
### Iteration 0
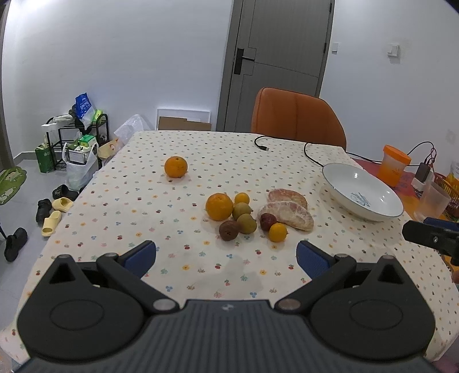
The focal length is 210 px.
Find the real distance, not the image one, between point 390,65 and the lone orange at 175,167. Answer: approx. 1.341 m
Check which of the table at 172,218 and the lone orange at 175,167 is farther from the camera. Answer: the lone orange
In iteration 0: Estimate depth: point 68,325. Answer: approx. 0.039 m

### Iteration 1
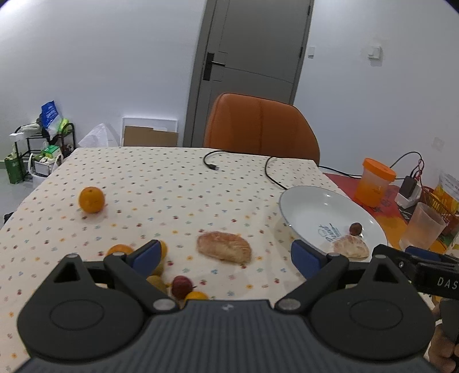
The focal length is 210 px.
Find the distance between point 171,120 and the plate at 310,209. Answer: approx. 1.499 m
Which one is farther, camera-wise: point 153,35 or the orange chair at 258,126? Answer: point 153,35
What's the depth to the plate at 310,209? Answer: approx. 0.376 m
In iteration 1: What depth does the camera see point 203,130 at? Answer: approx. 1.705 m
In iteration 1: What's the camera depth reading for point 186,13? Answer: approx. 1.174 m

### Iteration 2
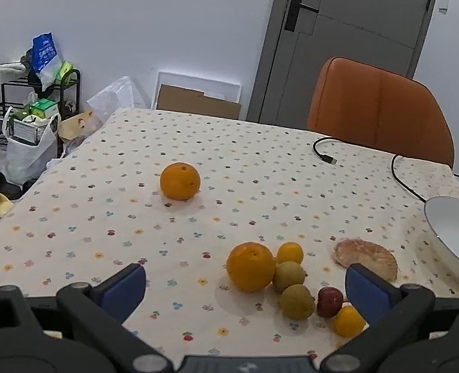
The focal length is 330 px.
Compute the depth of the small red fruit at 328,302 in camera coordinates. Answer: approx. 0.235 m
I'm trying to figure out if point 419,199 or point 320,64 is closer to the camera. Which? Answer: point 419,199
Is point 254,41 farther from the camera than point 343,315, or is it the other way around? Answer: point 254,41
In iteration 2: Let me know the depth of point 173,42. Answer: approx. 1.615 m
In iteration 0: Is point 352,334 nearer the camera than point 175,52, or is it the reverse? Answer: point 352,334

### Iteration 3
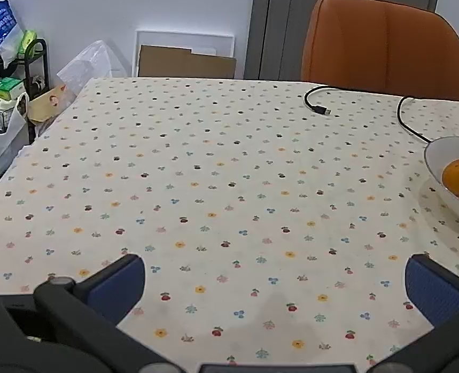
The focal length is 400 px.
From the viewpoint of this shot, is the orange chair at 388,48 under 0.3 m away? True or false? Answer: false
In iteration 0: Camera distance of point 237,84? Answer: approx. 1.611 m
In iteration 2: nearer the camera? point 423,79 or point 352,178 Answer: point 352,178
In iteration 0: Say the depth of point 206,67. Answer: approx. 1.518 m
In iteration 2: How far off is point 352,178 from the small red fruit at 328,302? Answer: approx. 0.289 m
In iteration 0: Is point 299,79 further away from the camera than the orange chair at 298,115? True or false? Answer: true
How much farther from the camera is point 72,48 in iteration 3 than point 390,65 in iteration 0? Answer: 0.938 m
